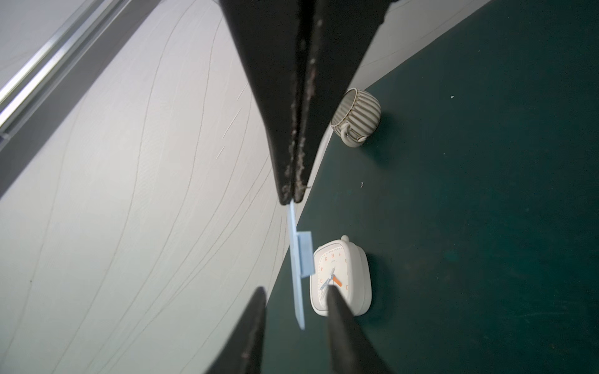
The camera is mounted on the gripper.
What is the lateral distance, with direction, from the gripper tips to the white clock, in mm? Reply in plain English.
From here, 59mm to the right.
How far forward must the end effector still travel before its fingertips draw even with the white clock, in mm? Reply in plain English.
Still 149mm.
